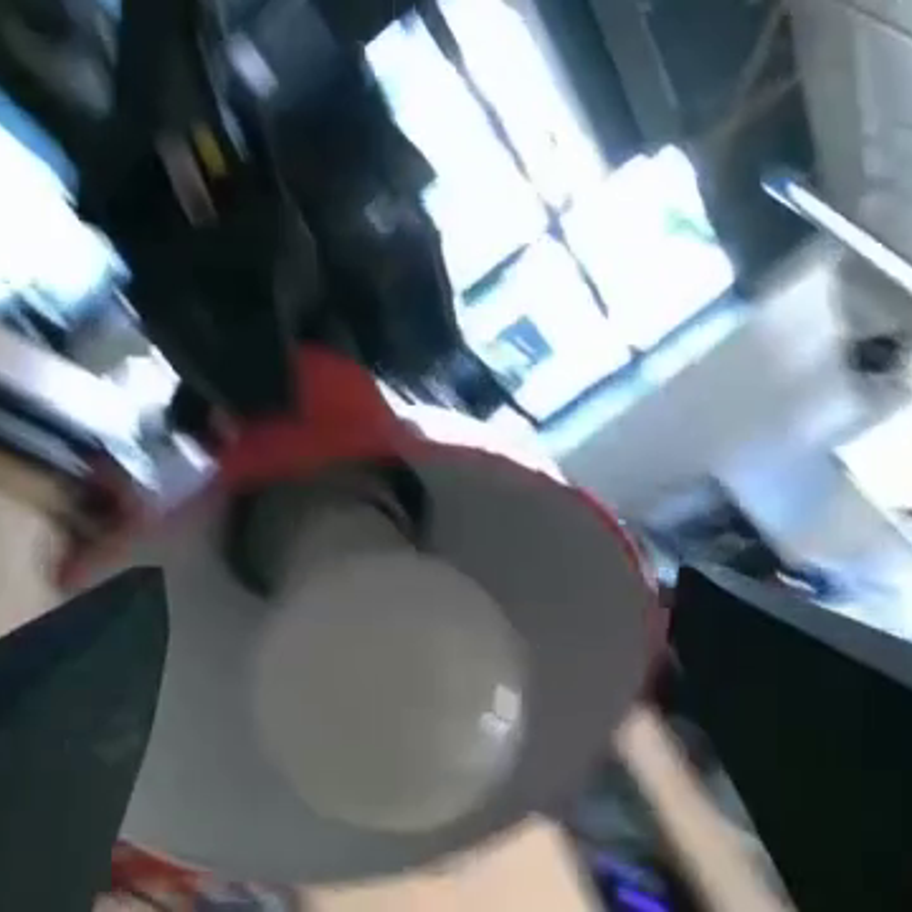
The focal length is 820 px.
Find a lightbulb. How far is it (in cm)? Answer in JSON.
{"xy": [388, 657], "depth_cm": 17.8}
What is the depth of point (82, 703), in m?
0.081
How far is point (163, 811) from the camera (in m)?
0.190
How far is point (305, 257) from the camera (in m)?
0.263
